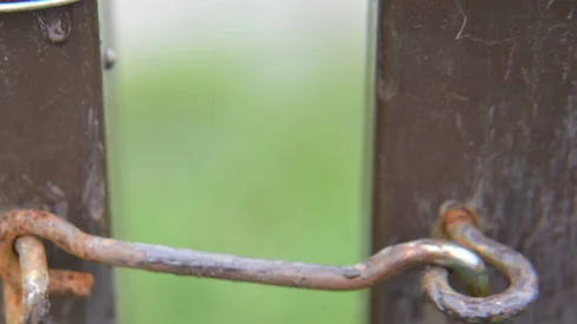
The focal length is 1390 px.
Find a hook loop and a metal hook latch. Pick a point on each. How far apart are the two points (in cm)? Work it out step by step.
Hook loop: at (497, 259), depth ≈ 28.2 cm
Metal hook latch: at (390, 260), depth ≈ 28.2 cm
Offset across the image ≈ 2.2 cm
Depth offset = 28.2 - 28.2 = 0.0 cm
Distance = √(offset across the image² + depth offset²) = √(2.2² + 0.0²) = 2.2 cm
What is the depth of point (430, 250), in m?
0.280
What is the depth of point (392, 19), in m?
0.281
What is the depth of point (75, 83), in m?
0.288
